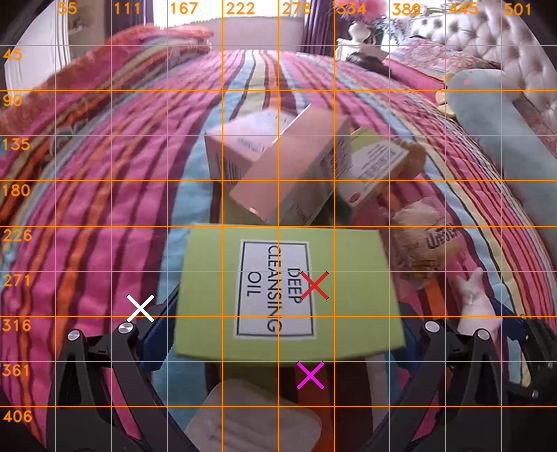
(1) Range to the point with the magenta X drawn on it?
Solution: 0.091 m
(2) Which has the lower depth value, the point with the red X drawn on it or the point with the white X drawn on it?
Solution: the point with the red X drawn on it
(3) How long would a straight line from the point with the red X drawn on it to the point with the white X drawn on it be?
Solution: 0.104 m
